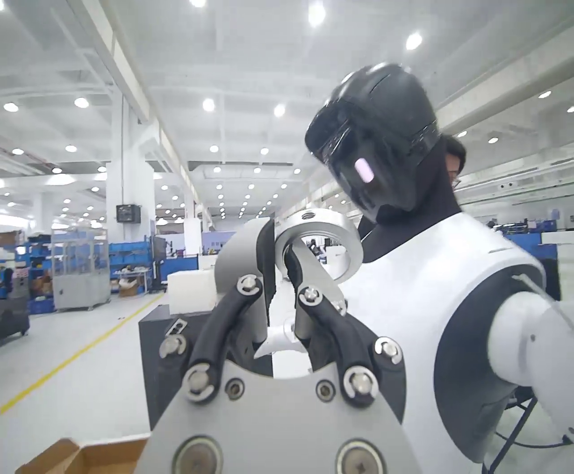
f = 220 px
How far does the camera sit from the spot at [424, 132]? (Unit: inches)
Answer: About 11.0 inches
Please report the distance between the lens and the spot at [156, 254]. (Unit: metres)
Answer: About 6.361 metres
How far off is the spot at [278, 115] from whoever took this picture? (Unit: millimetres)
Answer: About 5391 millimetres
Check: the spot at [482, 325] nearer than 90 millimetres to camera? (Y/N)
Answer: N
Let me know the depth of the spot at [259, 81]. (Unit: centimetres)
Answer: About 439.6 centimetres
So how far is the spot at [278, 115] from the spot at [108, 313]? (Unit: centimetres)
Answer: About 615.1 centimetres
